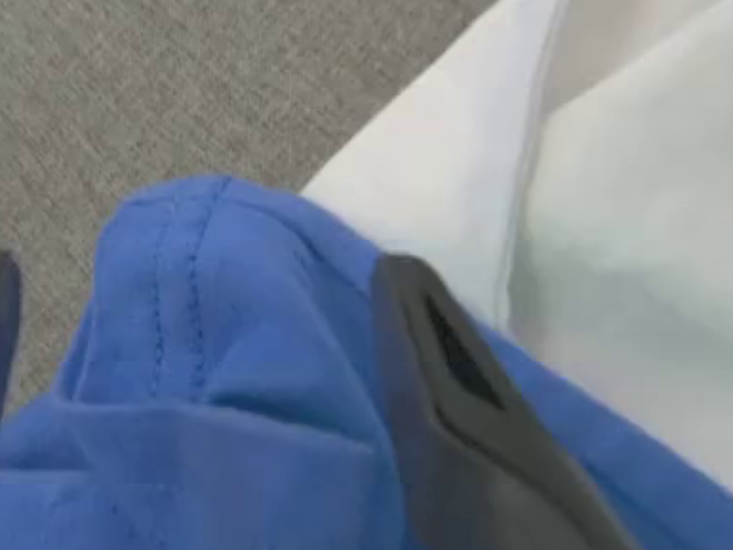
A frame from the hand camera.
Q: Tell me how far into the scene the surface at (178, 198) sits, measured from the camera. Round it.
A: Depth: 0.14 metres.
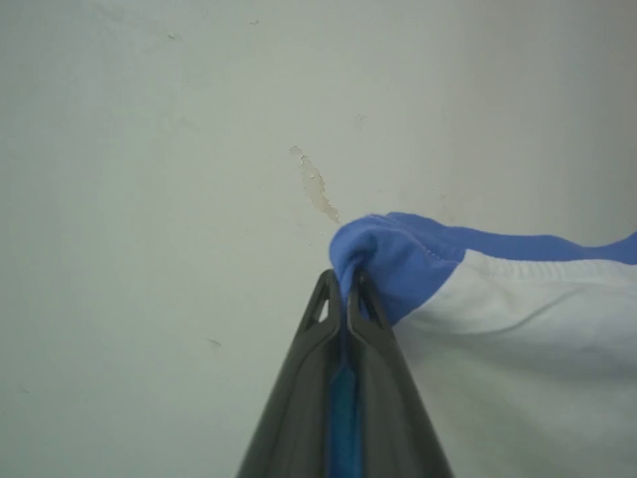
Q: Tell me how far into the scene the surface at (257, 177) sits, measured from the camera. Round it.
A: Depth: 0.30 metres.
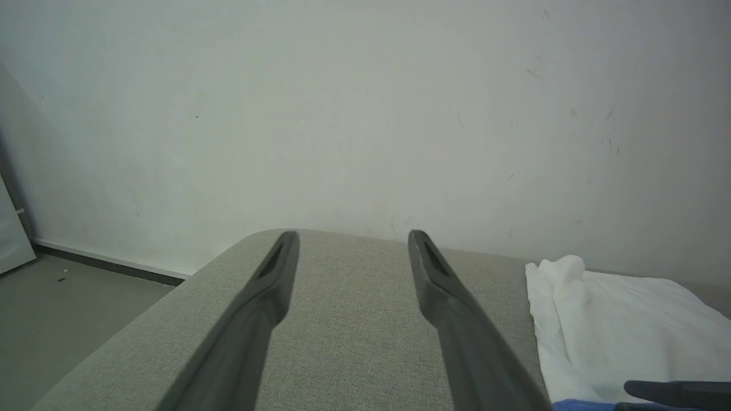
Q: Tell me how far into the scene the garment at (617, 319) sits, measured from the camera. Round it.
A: Depth: 0.33 metres.
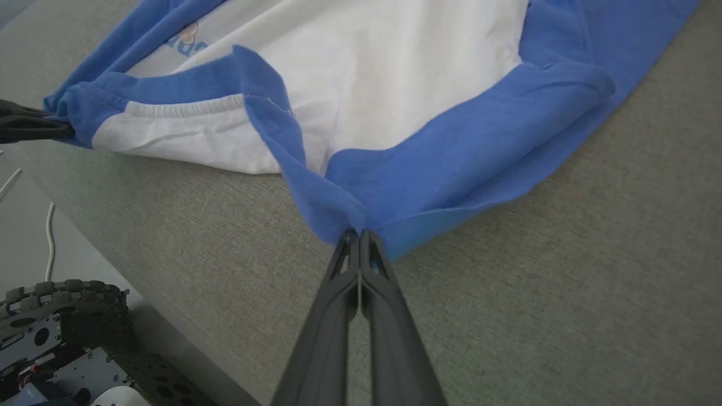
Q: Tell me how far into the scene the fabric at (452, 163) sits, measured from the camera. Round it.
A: Depth: 0.13 metres.
